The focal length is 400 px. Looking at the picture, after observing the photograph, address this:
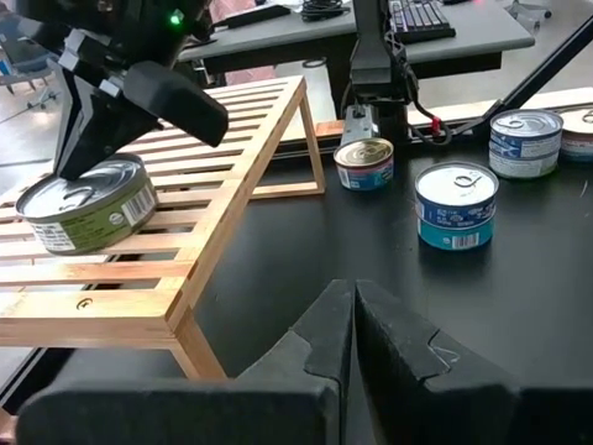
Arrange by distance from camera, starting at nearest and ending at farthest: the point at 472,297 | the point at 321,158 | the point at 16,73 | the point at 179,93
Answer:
the point at 179,93, the point at 472,297, the point at 321,158, the point at 16,73

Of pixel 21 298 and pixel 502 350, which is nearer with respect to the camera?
pixel 21 298

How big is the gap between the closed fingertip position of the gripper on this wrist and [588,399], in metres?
0.076

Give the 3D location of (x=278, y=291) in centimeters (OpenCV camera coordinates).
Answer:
(-1.9, 7.6, 44.4)

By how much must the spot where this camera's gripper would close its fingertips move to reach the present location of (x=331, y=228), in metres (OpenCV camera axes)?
(0.030, -0.013, 0.406)

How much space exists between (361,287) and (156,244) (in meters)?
0.192

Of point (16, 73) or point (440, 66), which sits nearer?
point (440, 66)

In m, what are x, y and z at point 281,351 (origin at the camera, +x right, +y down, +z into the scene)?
(-0.002, 0.021, 0.066)

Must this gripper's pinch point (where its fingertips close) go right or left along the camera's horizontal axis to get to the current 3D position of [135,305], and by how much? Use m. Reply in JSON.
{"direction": "left", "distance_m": 0.101}

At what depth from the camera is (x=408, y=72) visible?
1.910ft

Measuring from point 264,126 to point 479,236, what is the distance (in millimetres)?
252

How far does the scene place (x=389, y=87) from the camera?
0.565 meters

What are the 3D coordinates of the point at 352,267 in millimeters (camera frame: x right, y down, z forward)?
(64, 51, 447)

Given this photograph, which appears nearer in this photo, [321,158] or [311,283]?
[311,283]

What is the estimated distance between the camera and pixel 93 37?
0.263 m

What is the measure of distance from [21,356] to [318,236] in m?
0.348

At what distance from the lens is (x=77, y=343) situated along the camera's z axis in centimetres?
23.3

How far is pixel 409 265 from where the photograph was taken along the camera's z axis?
0.431 metres

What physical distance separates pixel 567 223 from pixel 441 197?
15.2 cm

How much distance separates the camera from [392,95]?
0.579 metres

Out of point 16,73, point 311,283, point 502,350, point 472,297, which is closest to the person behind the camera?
point 502,350

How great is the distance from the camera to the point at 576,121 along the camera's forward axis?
1.697 feet

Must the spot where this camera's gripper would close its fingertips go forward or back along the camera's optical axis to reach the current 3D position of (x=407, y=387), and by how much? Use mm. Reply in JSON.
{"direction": "back", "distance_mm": 48}

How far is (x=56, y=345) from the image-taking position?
0.781 ft

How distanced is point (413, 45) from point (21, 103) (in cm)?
559.7

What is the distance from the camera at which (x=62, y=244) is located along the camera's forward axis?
0.840ft
